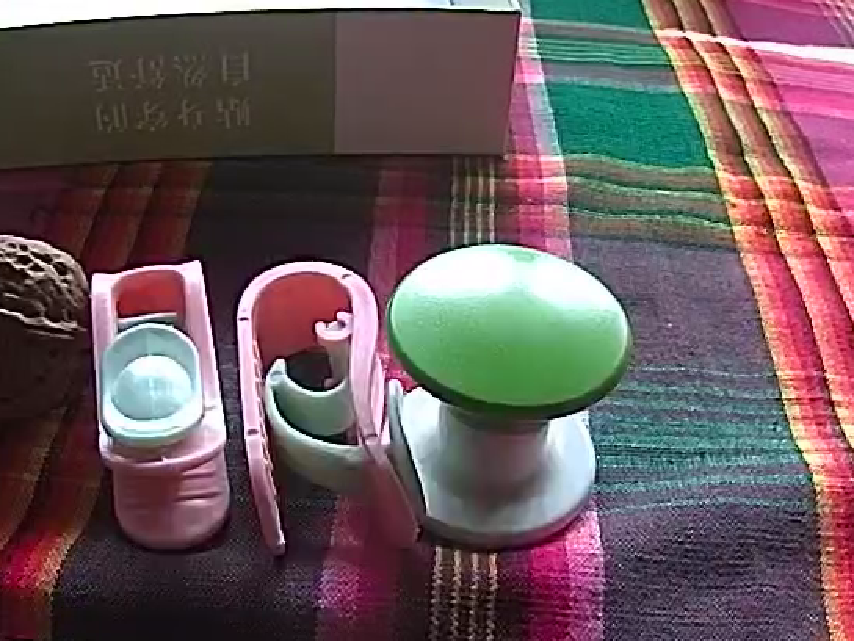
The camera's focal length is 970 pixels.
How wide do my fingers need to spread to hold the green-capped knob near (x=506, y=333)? 0.033 meters.
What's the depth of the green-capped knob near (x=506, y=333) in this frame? 0.127 meters.
